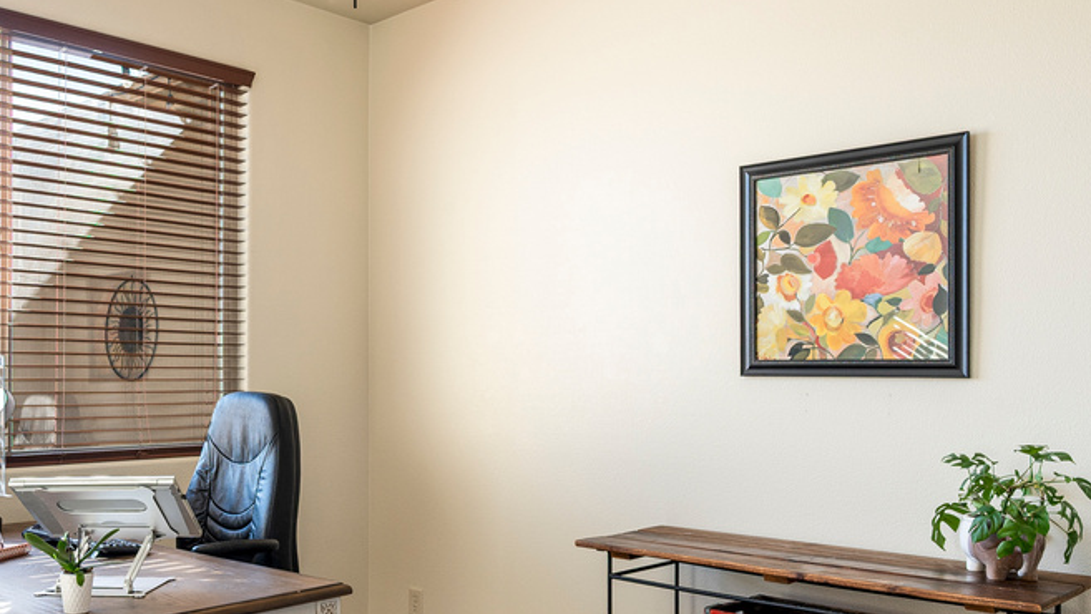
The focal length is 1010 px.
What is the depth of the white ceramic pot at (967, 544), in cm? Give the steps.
Edges: (962, 518), (975, 573)
Physical size: about 13.8 cm
Size in pixels = sqrt((975 - 962)^2 + (573 - 518)^2) = 57 px
Depth = focal length * physical size / size in pixels = 1010 * 13.8 / 57 = 244.5 cm
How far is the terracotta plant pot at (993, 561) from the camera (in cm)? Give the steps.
Edges: (972, 554), (1025, 554)
Physical size: about 12.6 cm
Size in pixels = 1025 - 972 = 53 px
Depth = focal length * physical size / size in pixels = 1010 * 12.6 / 53 = 240.1 cm
